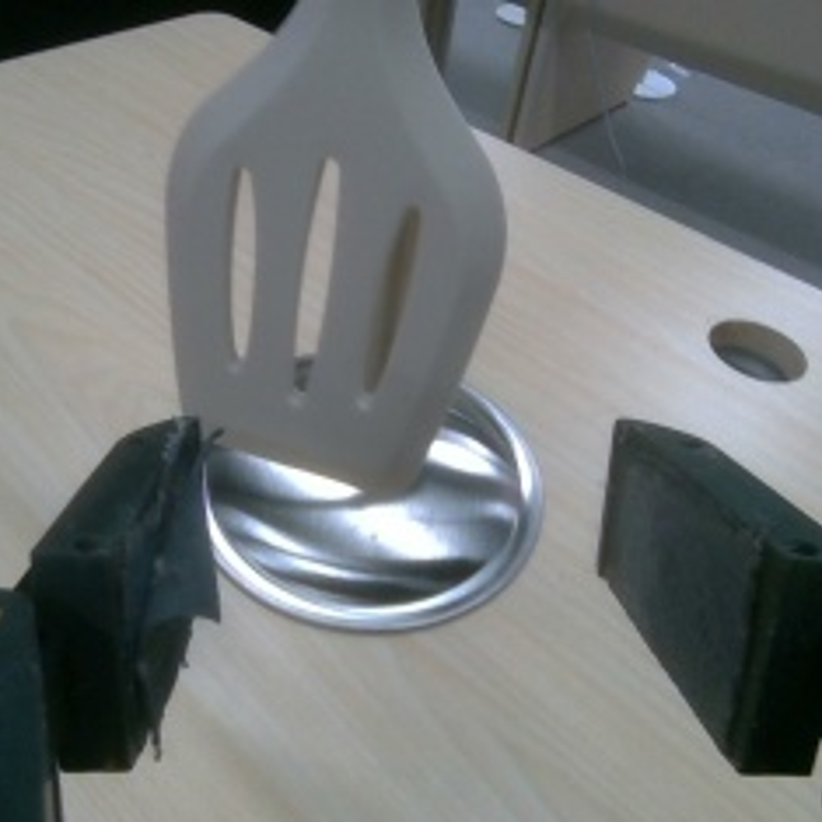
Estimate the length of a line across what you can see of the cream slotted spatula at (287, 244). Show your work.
True size ≈ 7.7 cm
Edge pixels: (169, 244), (501, 244)
Size in pixels = 501 - 169 = 332 px
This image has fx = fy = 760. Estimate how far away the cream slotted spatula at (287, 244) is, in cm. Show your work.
Distance = focal length * true size / size in pixels = 760 * 7.7 / 332 = 17.6 cm
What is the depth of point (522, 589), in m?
0.29
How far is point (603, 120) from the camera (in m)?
2.17
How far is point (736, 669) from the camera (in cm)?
7.3
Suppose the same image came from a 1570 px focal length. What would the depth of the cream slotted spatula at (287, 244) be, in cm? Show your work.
Distance = focal length * true size / size in pixels = 1570 * 7.7 / 332 = 36.4 cm
